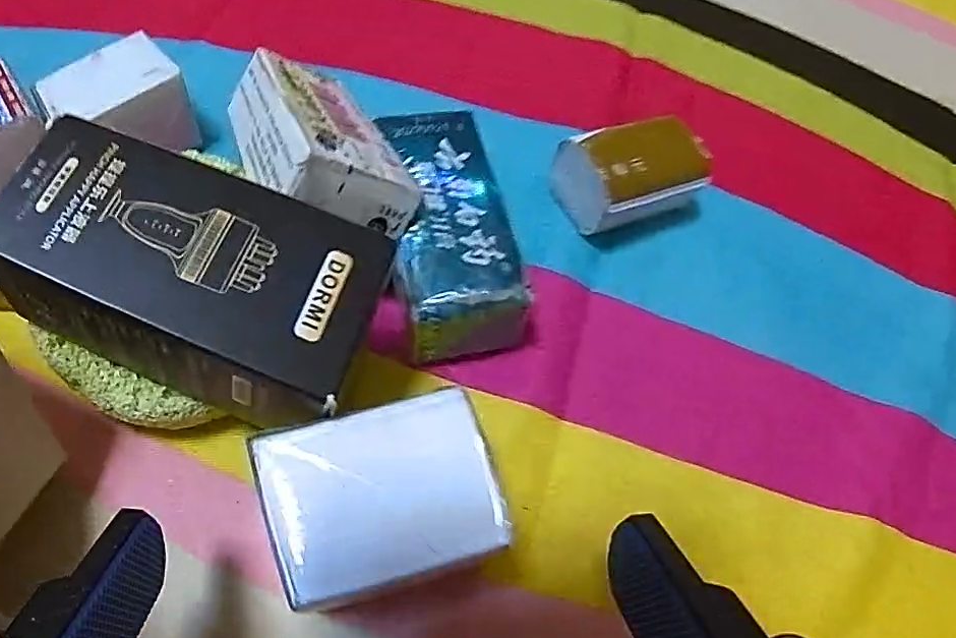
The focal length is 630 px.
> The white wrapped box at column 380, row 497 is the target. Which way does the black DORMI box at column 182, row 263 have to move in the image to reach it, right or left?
right
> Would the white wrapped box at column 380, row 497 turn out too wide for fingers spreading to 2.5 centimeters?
yes
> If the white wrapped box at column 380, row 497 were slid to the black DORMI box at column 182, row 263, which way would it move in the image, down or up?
up
